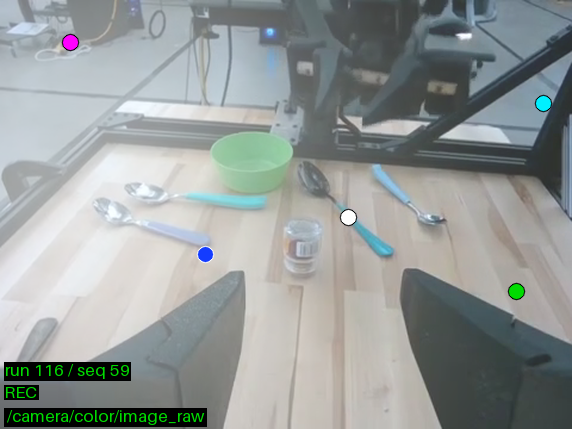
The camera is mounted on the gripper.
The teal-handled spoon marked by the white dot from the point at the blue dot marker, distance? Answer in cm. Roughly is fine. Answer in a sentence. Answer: The direct distance between the teal-handled spoon marked by the white dot and the point at the blue dot marker works out to 19 cm.
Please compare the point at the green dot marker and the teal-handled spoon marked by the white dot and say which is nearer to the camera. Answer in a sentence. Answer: Between the point at the green dot marker and the teal-handled spoon marked by the white dot, the one closer to the camera is the point at the green dot marker.
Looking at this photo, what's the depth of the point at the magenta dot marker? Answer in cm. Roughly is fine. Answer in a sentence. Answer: Looking through the camera, the point at the magenta dot marker is about 422 cm away.
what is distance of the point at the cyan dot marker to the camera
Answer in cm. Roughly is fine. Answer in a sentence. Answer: The estimated depth of the point at the cyan dot marker from the camera is 301 cm.
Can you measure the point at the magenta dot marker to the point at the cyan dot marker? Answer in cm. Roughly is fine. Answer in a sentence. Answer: The point at the magenta dot marker and the point at the cyan dot marker sit about 466 cm from each other.
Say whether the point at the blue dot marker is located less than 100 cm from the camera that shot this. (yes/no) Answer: yes
